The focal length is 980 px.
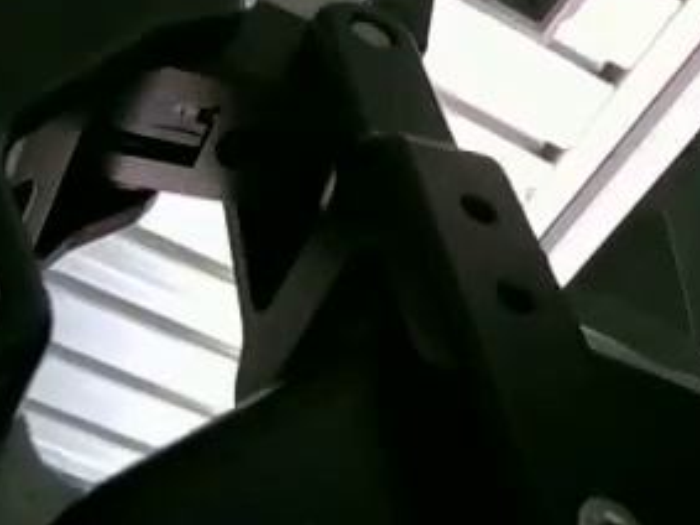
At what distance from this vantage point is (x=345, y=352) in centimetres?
8.2

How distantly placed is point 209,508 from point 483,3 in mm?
234

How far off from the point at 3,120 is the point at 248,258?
3.7 centimetres

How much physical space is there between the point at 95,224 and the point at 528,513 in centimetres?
6.3

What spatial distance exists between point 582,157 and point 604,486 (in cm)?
30.1

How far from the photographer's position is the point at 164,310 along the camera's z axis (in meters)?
0.43

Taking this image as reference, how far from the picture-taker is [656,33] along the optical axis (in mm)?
320

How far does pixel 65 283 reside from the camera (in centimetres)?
42.7

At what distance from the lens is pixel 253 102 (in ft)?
0.35

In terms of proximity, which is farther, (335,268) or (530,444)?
(335,268)

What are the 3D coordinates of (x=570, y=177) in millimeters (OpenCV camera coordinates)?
(83, -32, 364)

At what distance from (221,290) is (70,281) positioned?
2.43 inches

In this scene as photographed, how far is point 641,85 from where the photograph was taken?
33.4cm

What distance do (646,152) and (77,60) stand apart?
0.960 ft

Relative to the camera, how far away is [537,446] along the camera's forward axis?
0.07 meters

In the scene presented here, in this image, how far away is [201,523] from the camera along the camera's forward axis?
2.56 inches

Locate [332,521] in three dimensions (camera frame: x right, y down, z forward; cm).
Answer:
(-0.1, 1.7, 6.8)

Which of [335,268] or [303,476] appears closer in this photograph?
[303,476]

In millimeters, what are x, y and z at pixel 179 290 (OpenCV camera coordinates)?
(-69, 10, 423)

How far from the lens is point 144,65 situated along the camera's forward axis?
0.10 m
